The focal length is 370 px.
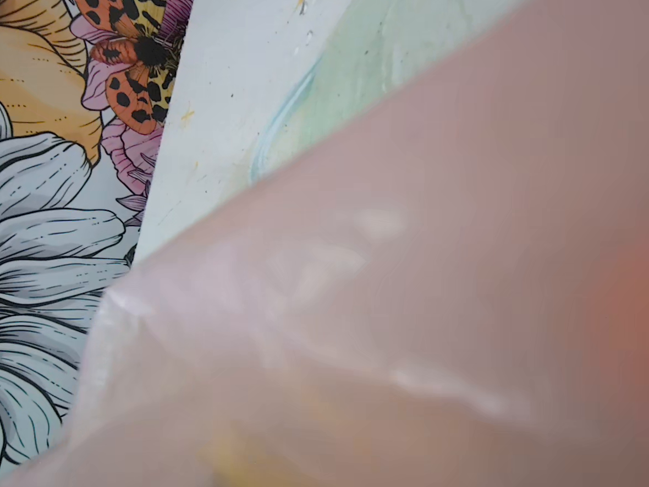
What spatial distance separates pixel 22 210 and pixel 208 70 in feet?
0.679

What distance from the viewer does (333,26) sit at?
0.194m

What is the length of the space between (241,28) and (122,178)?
0.686ft

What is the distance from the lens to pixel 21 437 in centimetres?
37.2

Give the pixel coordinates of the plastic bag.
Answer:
(472,269)

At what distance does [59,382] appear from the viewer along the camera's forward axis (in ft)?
1.269

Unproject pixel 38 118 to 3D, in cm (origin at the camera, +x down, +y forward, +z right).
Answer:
(-9.9, 35.7, -24.4)

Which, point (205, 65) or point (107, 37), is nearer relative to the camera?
point (205, 65)

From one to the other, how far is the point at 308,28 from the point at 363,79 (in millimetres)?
62

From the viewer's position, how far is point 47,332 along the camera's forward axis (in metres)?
0.376

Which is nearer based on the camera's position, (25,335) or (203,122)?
(203,122)

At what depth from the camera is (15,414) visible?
1.204 ft

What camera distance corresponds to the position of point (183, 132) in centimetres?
31.6

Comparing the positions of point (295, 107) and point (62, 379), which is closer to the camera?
point (295, 107)

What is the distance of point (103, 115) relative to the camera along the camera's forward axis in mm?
386

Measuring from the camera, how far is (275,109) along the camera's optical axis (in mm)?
219

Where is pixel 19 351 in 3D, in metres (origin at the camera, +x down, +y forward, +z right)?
(0.095, 0.364, -0.278)

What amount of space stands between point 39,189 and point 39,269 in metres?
0.068
